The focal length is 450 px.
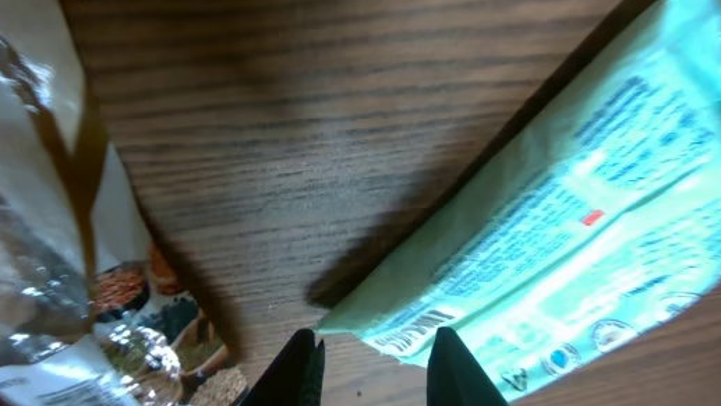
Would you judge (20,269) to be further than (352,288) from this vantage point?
No

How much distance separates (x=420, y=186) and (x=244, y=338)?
0.081 metres

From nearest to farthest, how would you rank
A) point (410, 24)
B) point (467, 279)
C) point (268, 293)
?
point (410, 24) → point (467, 279) → point (268, 293)

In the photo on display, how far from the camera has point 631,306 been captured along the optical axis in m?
0.125

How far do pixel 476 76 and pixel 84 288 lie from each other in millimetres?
104

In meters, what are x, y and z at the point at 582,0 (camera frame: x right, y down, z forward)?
(0.049, -0.045, 0.098)

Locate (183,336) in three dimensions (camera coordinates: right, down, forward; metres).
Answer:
(-0.048, 0.036, 0.125)

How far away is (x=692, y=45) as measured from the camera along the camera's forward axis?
89 millimetres

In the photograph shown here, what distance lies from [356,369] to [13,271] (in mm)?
117

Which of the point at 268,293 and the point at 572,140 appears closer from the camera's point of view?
the point at 572,140

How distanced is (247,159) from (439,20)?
0.184ft

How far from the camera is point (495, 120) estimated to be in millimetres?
114

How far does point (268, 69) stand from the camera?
0.327ft

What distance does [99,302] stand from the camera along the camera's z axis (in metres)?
0.108

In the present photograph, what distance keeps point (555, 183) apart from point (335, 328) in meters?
0.077

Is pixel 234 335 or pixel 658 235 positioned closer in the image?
pixel 658 235

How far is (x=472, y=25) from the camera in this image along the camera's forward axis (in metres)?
0.099

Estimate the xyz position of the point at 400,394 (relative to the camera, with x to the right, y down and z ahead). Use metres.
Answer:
(0.017, 0.080, 0.190)

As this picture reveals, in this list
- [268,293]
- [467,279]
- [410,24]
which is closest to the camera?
[410,24]

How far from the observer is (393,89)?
10.6 centimetres

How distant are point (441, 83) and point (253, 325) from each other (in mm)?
99

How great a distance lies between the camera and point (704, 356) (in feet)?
0.659

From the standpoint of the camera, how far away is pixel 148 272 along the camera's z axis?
11.7 cm
